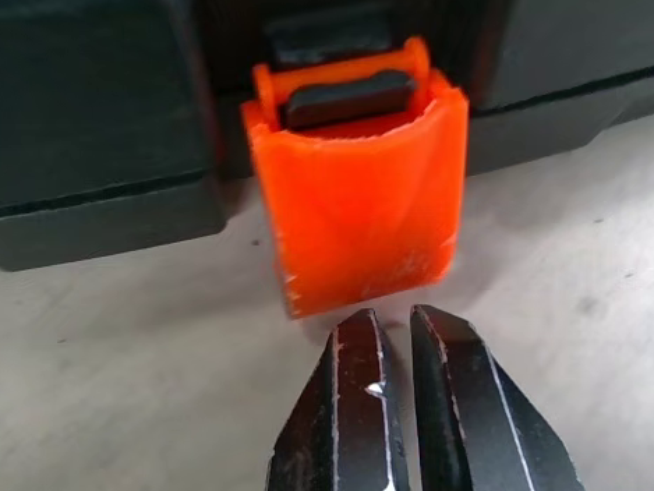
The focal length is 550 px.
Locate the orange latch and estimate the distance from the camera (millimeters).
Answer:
(359, 212), 81 millimeters

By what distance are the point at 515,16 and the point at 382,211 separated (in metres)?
0.031

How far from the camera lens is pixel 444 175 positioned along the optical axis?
81mm

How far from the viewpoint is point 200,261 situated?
0.108 meters

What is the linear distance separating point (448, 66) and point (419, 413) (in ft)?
0.167

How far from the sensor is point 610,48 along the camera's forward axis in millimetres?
80

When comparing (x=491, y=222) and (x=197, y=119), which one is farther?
(x=491, y=222)

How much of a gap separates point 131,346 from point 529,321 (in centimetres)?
7.3

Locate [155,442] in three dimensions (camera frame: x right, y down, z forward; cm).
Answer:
(-2.9, 3.3, 9.3)

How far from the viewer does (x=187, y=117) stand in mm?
72

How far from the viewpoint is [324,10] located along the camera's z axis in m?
0.074

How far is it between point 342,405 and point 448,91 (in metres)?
0.044

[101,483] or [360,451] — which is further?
[101,483]

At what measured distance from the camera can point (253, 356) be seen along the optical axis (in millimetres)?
100

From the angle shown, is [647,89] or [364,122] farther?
[647,89]

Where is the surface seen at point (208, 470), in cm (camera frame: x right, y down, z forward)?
(-2.0, 3.7, 9.1)

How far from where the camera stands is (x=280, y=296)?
10.4 centimetres

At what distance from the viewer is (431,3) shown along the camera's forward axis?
7.7cm
